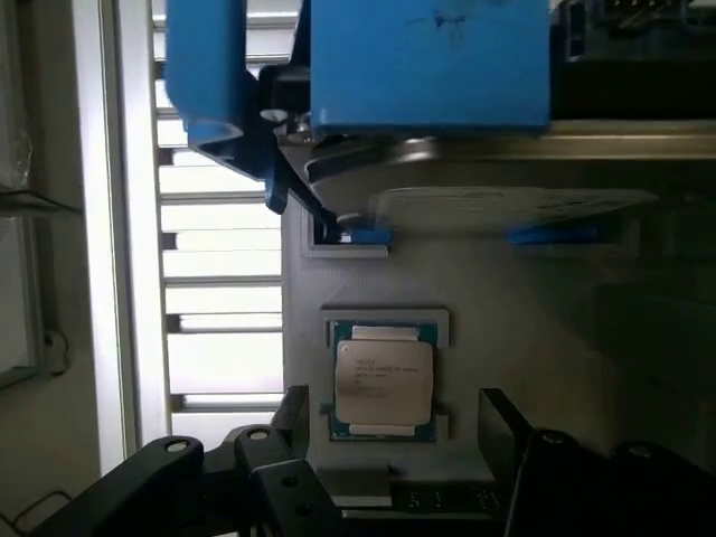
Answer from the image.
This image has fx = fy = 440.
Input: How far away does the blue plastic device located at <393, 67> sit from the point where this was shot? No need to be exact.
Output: approx. 5 cm
